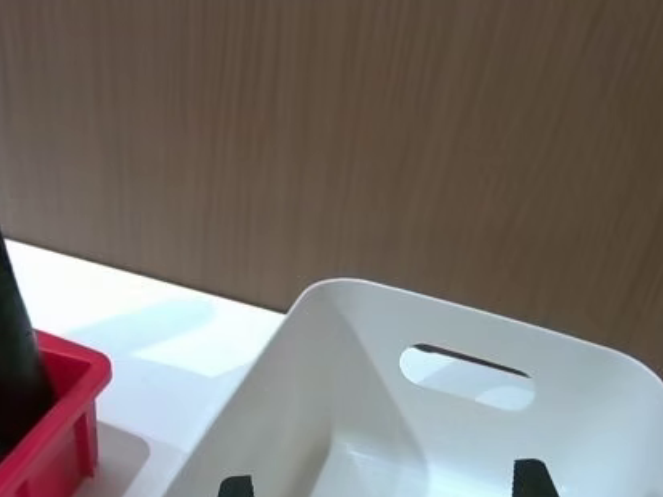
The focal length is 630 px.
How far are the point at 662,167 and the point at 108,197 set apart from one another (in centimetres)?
40.3

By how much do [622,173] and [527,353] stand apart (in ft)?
0.465

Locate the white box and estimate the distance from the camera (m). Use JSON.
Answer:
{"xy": [501, 449], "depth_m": 0.362}

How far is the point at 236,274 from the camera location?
514 millimetres

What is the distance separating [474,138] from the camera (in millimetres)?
410

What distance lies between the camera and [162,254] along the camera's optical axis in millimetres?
525

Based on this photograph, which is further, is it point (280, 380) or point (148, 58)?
point (148, 58)

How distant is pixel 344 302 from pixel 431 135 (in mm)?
138

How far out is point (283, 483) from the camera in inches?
13.73

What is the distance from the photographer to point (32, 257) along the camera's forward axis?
54.2 cm

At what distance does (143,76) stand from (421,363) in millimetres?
288

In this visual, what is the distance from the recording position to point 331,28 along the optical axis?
40.6 cm

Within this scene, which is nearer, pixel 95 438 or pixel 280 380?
pixel 280 380

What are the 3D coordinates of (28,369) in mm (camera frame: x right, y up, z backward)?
(-138, -56, -292)

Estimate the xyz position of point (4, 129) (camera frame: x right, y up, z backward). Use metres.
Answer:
(-0.254, 0.092, -0.511)

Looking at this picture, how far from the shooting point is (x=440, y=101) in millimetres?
406

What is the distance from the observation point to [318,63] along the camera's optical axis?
0.419 metres

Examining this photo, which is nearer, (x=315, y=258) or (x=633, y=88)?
(x=633, y=88)
